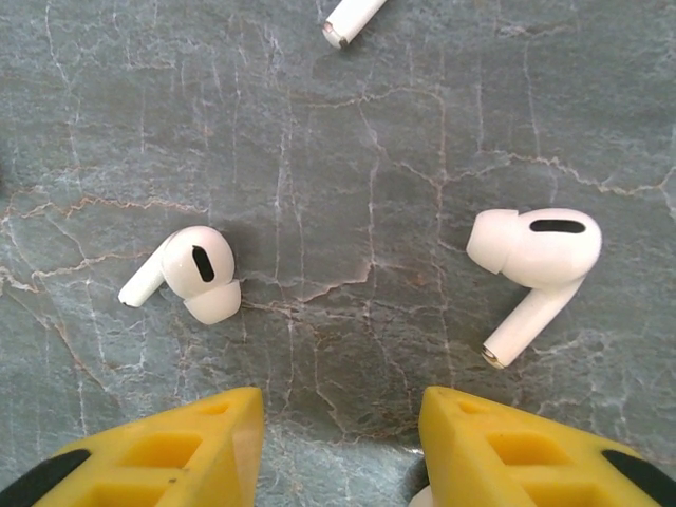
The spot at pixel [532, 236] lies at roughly 7.2 centimeters from the camera.
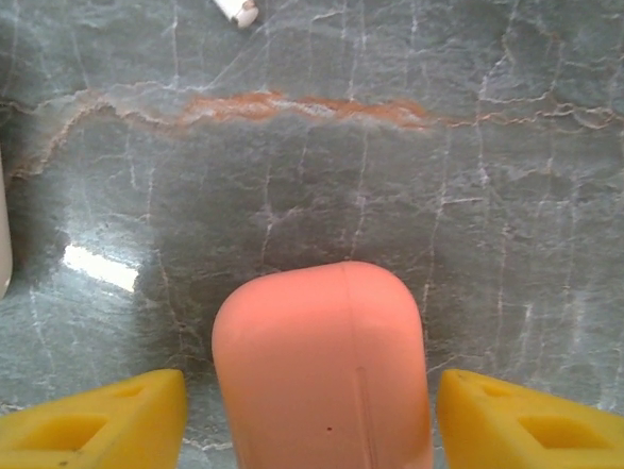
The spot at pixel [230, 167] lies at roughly 9.3 centimeters from the camera.
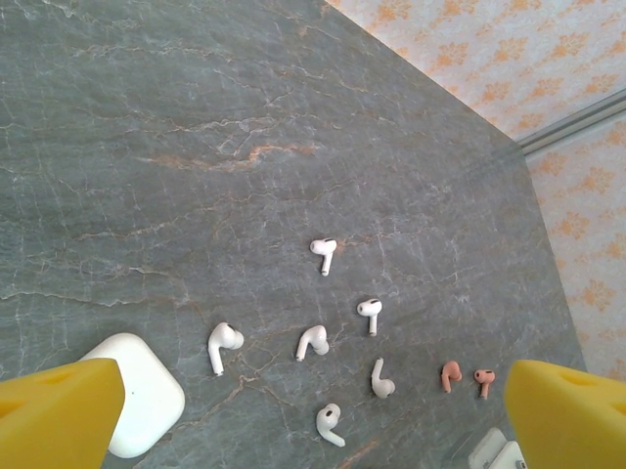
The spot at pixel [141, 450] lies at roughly 19.8 centimeters from the camera.
